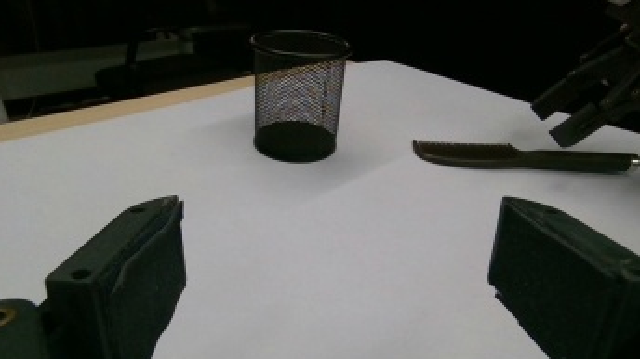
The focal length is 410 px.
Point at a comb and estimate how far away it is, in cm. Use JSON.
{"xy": [514, 157], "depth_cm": 40.4}
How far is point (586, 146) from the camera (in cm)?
47.3
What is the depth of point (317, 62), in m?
0.327
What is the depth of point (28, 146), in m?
0.366
